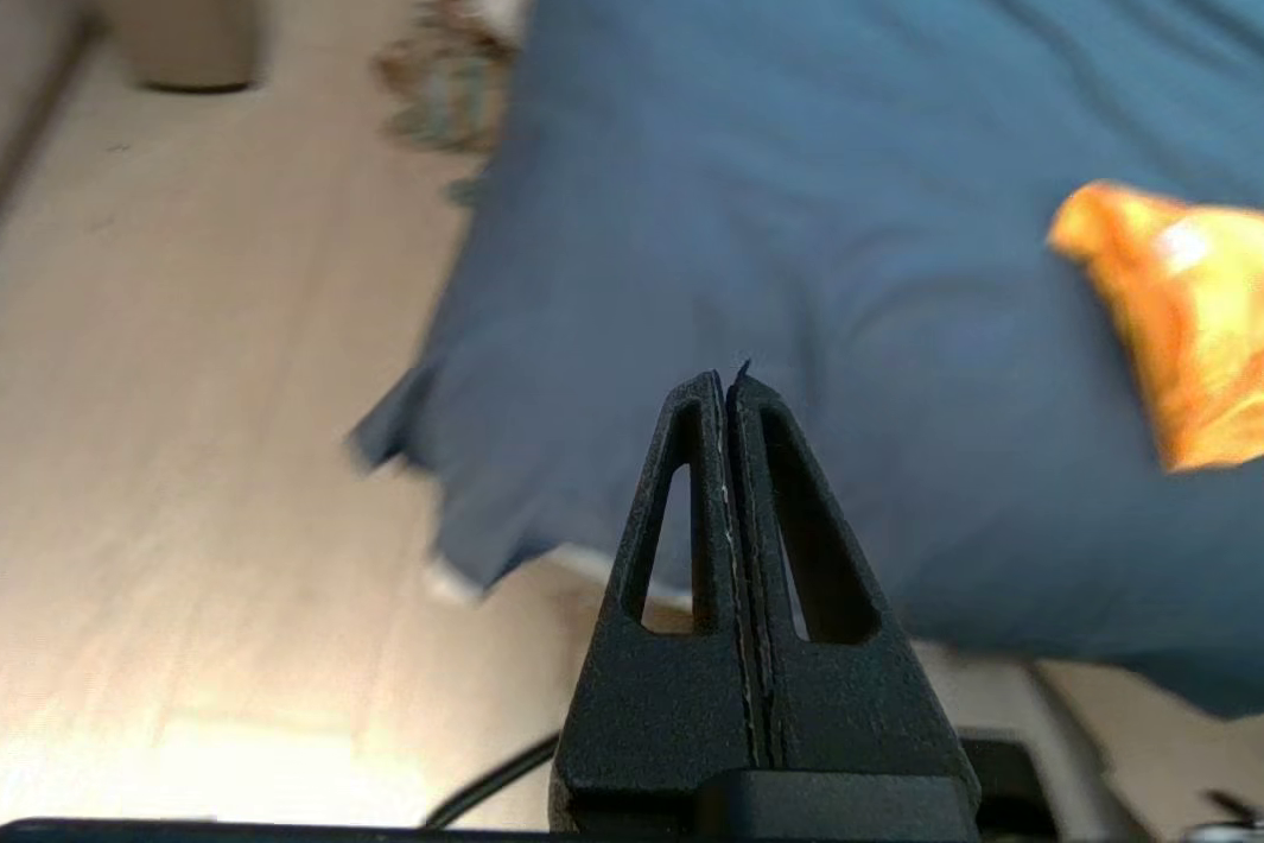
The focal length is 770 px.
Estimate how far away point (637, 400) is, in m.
0.388
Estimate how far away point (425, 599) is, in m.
0.888
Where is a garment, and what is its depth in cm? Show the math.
Position in the image: (1246, 328)
Edge pixels: (1231, 208), (1231, 464)
Apparent span = 464 - 208 = 256 px
Actual span ≈ 14.8 cm
Depth = focal length · actual span / apparent span = 770 · 14.8 / 256 = 44.5 cm
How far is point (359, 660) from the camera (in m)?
0.861
